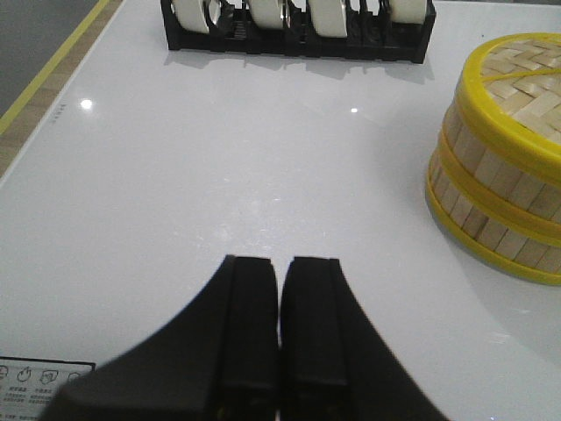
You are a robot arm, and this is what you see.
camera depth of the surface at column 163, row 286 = 39.9 centimetres
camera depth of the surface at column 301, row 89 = 61.9 centimetres
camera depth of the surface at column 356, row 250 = 43.0 centimetres
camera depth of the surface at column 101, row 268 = 41.1 centimetres
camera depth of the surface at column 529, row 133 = 33.7 centimetres
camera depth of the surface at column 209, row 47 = 68.0 centimetres
